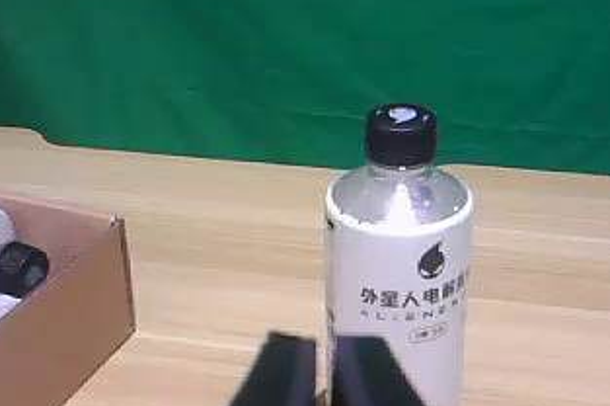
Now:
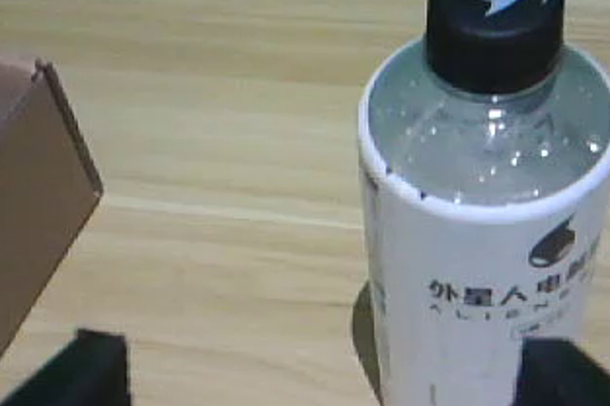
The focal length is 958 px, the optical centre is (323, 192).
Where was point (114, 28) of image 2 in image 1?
[152, 238]
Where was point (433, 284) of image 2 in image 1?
[363, 290]
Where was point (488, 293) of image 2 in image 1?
[395, 295]
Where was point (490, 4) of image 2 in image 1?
[396, 120]
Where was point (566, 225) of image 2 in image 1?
[438, 247]
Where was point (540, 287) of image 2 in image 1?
[426, 297]
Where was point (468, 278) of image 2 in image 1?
[383, 282]
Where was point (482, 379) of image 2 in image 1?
hidden
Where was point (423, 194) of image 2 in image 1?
[360, 221]
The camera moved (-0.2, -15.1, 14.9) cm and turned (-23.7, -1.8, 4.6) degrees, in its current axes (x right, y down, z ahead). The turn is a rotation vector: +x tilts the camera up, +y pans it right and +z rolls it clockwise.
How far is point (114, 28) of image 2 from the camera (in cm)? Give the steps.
Same point in image 1: (152, 238)
Lens distortion: small
Corrected for the turn = (152, 238) rotated by (23.7, 1.8, -4.6) degrees = (161, -160)
Shift in y = -160 - 28 = -188 px
Pixels from centre = -160 - 192 = -352 px
Depth = (focal length * move down - pixels from centre * move ahead) / shift = (958 * (-15.1) - (-352) * 14.9) / (-188) = (-14465.8 - (-5244.8)) / (-188) = -9221 / (-188) = 49.0 cm
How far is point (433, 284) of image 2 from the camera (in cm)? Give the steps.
Same point in image 1: (363, 290)
Lens distortion: small
Corrected for the turn = (363, 290) rotated by (23.7, 1.8, -4.6) degrees = (388, -122)
Shift in y = -122 - 284 = -406 px
Pixels from centre = -122 - 192 = -314 px
Depth = (focal length * move down - pixels from centre * move ahead) / shift = (958 * (-15.1) - (-314) * 14.9) / (-406) = (-14465.8 - (-4678.6)) / (-406) = -9787.2 / (-406) = 24.1 cm
